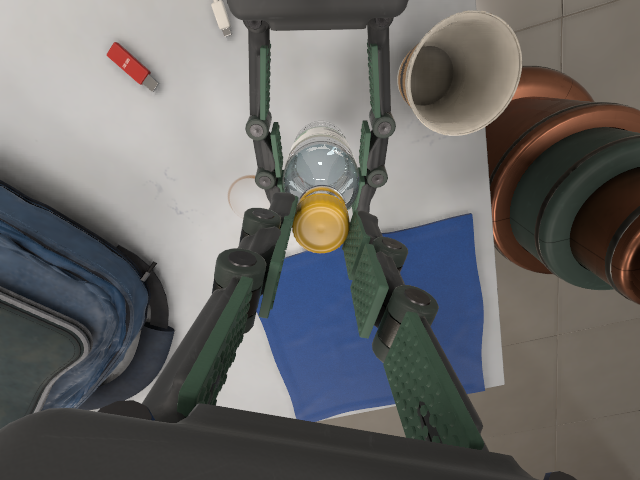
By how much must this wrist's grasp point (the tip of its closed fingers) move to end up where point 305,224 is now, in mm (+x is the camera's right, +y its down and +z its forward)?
(-8, -8, 12)

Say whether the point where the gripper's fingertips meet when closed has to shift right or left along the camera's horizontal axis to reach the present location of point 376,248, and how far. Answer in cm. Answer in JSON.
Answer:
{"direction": "right", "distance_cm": 2.4}

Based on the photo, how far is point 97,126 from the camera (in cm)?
39.7

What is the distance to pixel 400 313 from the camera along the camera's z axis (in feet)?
0.373

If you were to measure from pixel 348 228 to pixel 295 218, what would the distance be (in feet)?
0.093

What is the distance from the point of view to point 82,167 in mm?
418

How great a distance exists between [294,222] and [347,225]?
2.8 centimetres

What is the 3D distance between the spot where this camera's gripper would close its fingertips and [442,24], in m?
0.209

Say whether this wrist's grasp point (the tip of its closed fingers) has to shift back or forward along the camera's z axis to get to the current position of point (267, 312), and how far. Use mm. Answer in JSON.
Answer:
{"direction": "back", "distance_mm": 46}

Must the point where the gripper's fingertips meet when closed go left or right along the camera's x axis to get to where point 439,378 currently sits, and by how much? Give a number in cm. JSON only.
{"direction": "right", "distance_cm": 2.9}

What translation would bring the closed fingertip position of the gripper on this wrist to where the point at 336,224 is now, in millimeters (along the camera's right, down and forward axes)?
(8, -8, 12)

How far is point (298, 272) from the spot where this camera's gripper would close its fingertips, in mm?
312

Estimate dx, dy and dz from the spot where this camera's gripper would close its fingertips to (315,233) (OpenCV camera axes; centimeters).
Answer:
(-0.3, -0.3, 1.4)

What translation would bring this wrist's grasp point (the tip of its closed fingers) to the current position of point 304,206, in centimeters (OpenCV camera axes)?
(-0.9, -1.7, 0.8)

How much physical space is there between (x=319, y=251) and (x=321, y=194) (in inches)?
1.21

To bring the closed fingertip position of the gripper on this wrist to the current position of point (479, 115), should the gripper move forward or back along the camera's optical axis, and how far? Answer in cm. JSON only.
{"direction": "forward", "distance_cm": 13.3}

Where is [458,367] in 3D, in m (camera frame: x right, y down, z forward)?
(0.222, 0.204, 0.555)

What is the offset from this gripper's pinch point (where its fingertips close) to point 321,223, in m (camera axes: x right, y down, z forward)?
(0.000, -0.009, 0.011)

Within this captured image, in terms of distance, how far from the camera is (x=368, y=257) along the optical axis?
141 mm

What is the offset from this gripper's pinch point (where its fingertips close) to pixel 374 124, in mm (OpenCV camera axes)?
(36, -78, 65)
